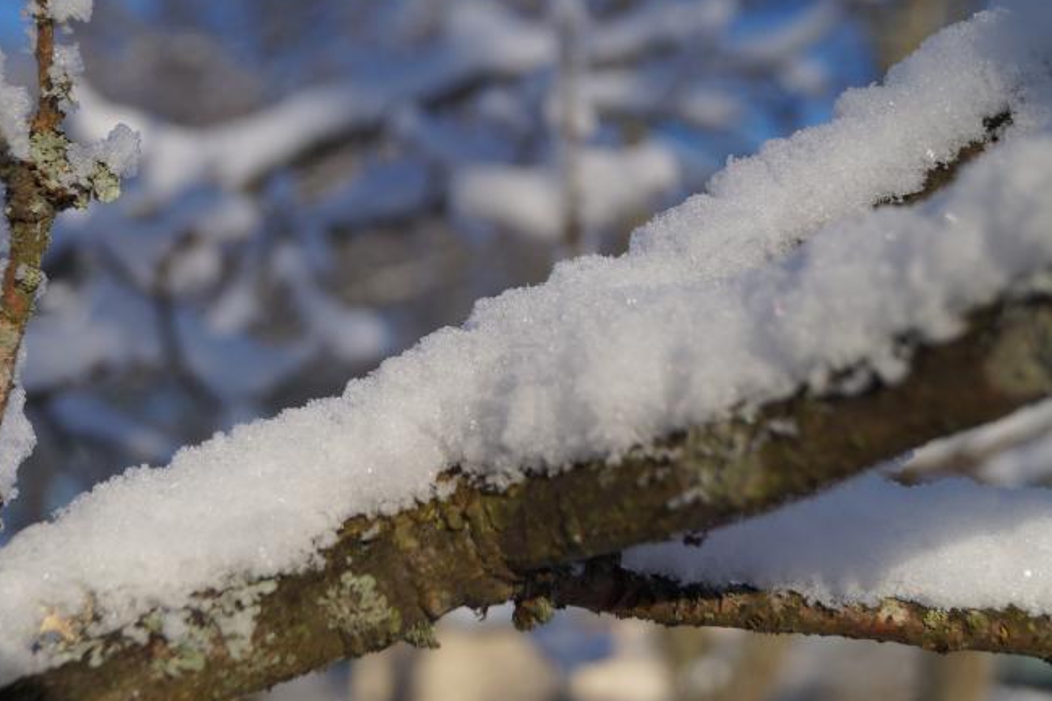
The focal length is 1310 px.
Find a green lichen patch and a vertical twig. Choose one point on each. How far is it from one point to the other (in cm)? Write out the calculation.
Green lichen patch: pixel (360, 609), depth ≈ 23.1 cm
Vertical twig: pixel (15, 299), depth ≈ 23.3 cm
Offset across the image ≈ 8.2 cm
Depth offset = 23.3 - 23.1 = 0.2 cm
Total distance = √(offset across the image² + depth offset²) = √(8.2² + 0.2²) = 8.2 cm
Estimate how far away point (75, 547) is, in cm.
23.5
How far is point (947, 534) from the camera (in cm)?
25.8
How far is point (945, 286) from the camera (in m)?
0.180
